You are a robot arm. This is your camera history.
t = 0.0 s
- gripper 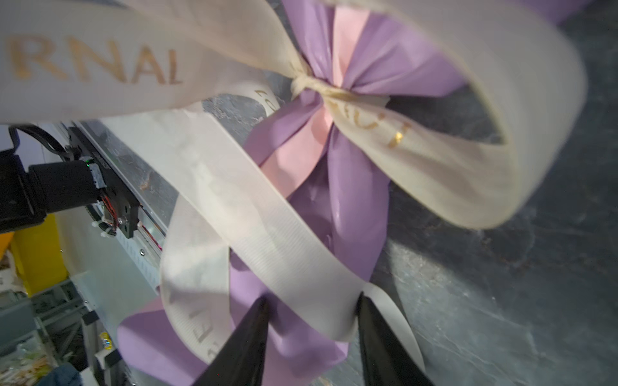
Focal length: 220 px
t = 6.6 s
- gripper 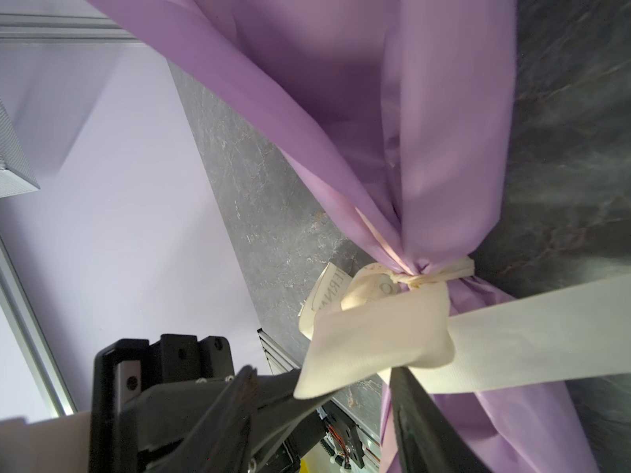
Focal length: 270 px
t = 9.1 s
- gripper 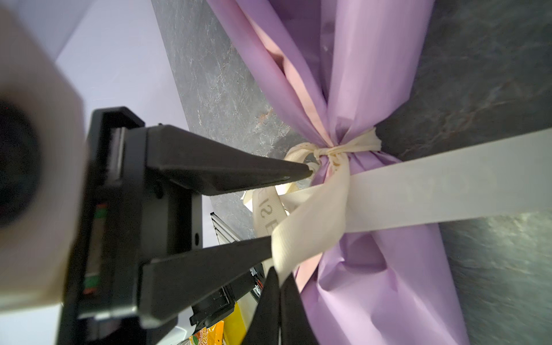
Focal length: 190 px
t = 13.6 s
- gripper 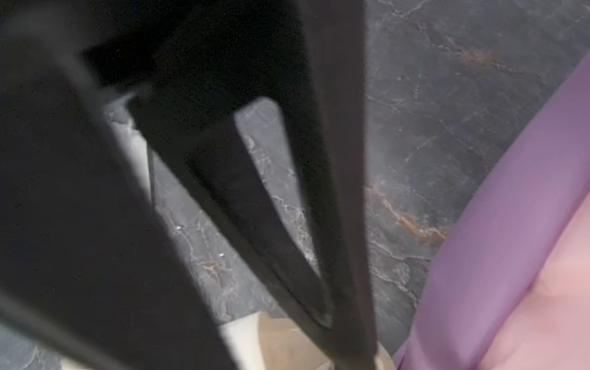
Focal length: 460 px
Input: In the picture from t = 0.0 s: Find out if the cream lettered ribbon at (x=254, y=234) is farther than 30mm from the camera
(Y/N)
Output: Y
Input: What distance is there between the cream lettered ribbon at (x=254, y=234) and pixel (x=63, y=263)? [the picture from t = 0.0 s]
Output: 918mm
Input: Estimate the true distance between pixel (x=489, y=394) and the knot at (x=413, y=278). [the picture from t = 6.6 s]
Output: 47mm
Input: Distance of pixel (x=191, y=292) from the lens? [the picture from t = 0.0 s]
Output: 87mm
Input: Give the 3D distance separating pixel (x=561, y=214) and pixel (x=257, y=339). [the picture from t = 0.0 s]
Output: 125mm
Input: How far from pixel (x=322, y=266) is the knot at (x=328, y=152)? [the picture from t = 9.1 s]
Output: 60mm
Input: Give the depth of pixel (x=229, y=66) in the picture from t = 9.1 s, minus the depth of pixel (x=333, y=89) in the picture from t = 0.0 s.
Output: 199mm
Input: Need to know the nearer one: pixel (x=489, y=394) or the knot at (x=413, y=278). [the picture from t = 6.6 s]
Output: pixel (x=489, y=394)
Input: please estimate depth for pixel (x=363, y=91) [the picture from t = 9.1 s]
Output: 75mm
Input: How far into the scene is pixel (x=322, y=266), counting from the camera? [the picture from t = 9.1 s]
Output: 109mm
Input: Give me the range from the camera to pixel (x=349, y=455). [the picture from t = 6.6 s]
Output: 399mm
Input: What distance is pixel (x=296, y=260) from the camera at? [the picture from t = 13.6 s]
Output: 113mm
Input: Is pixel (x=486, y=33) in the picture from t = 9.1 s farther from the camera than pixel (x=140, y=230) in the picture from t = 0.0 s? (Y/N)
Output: N
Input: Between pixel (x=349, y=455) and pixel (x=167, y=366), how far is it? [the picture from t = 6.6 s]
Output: 373mm
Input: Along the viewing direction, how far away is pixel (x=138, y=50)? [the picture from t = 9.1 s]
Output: 555mm
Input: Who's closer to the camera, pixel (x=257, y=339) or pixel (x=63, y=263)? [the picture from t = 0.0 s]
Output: pixel (x=257, y=339)
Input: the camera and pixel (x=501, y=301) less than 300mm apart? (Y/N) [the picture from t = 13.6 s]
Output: Y
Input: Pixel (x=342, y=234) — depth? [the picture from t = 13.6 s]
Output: 89mm
